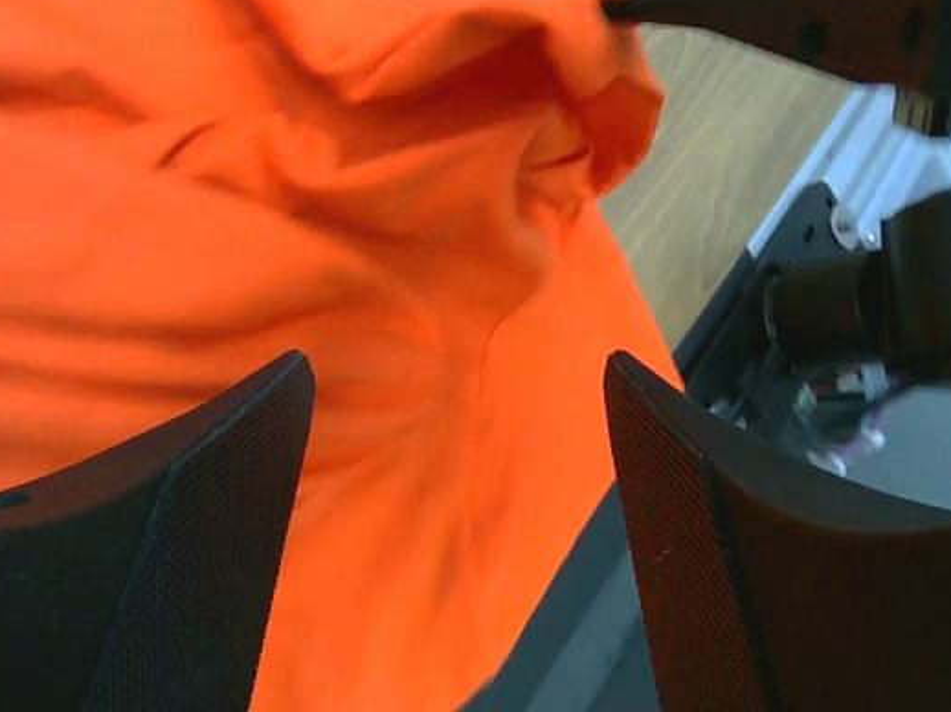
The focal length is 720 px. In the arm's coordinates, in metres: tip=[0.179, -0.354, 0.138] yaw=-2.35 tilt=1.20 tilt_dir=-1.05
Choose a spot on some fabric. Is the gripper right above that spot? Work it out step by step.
Fabric: at (219, 125)
Spot straight below the gripper: (269, 395)
Error right in the image ≈ -0.026 m
Error up in the image ≈ 0.092 m
Image right, in the arm's axes = (cos(yaw), sin(yaw)) = (cos(-2.35), sin(-2.35)) = (-0.703, -0.711)
Image up, in the arm's axes = (-sin(yaw), cos(yaw)) = (0.711, -0.703)
Move = error right × image right + error up × image up = -0.026 × (-0.703, -0.711) + 0.092 × (0.711, -0.703) = (0.084, -0.046) m
Goal = tip + move = (0.179, -0.354) + (0.084, -0.046) = (0.263, -0.400) m
Length of the move = √(0.084² + (-0.046)²) = 0.096 m
Lined up (within 0.02 m)? 0.096 ≥ 0.02, so no
